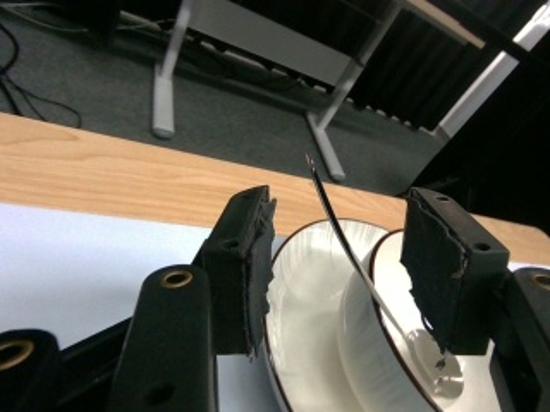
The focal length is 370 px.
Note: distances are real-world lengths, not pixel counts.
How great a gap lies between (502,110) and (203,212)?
4.742 ft

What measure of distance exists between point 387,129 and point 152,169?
2.329 meters

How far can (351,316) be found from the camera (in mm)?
160

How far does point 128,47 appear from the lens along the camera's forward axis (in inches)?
64.91

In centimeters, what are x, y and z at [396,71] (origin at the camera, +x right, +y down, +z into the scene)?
(75.6, -84.2, 226.9)

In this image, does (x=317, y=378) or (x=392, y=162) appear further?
(x=392, y=162)

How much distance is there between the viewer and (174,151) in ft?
1.010

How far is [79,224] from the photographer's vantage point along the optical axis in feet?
0.657

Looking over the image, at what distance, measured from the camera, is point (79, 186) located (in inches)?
9.53

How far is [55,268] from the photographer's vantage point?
0.178m

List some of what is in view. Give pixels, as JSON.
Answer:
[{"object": "thin spoon handle", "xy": [344, 246]}]

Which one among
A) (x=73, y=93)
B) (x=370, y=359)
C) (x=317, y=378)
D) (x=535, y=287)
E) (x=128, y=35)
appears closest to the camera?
(x=535, y=287)

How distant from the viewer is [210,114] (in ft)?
5.169

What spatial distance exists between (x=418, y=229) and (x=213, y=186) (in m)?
0.221

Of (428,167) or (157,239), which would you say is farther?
(428,167)

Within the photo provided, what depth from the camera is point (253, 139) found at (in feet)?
5.195

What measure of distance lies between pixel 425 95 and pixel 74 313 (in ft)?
8.754

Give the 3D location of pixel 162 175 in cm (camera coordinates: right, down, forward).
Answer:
(-8.2, -2.2, 28.2)
